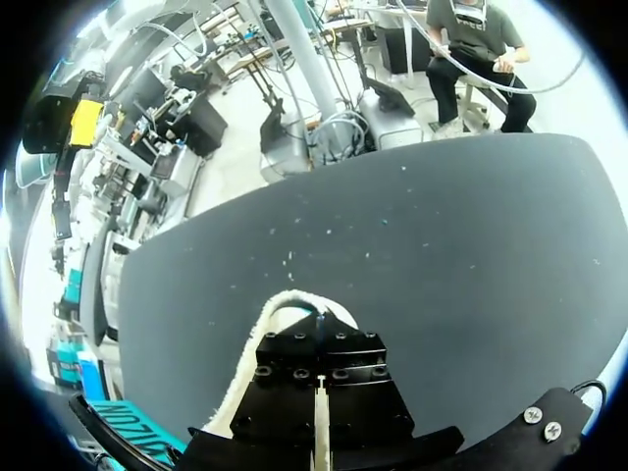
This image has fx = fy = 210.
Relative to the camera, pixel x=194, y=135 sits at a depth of 61.7 in.
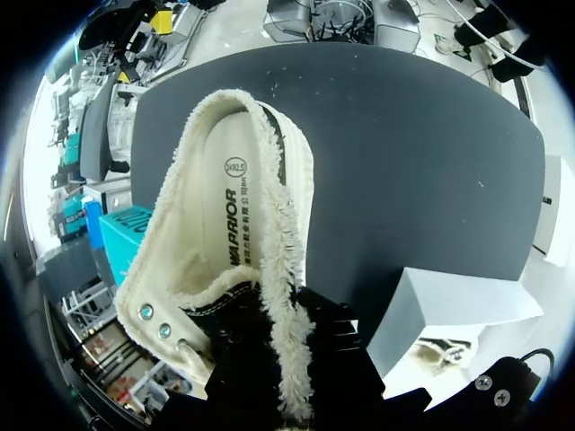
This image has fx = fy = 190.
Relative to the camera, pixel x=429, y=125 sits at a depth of 8.3 in.
